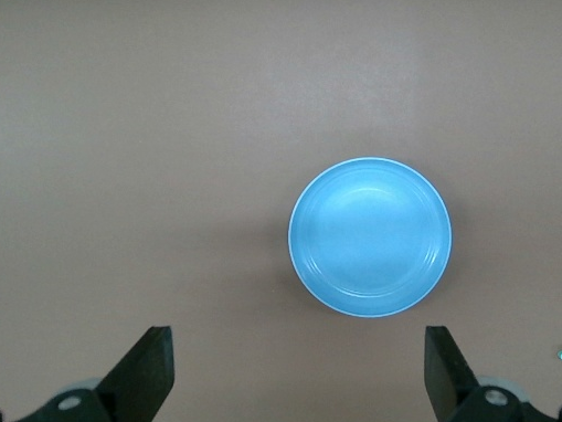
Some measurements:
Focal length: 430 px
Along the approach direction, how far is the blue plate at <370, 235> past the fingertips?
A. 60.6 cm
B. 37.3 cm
B

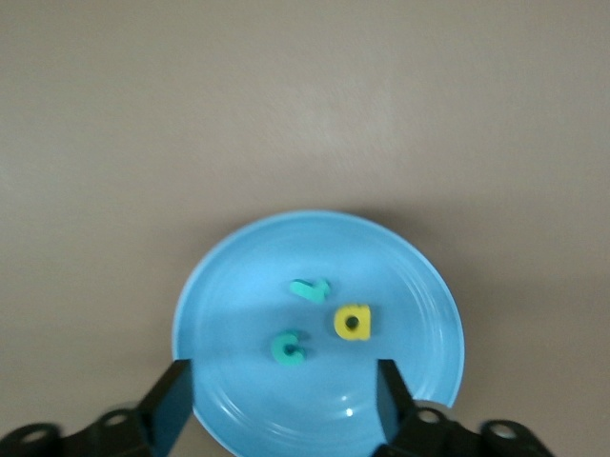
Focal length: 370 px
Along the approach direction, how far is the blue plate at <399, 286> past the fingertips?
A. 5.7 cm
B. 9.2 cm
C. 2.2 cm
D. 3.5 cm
B

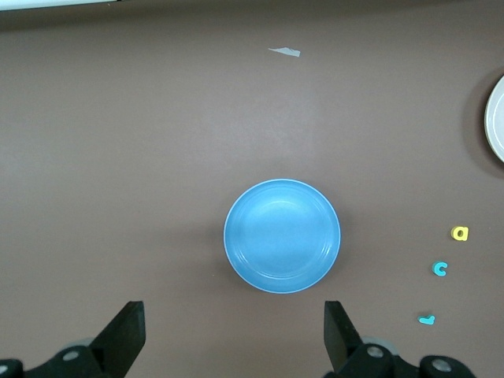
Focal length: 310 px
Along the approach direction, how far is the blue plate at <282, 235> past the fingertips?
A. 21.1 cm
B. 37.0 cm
B

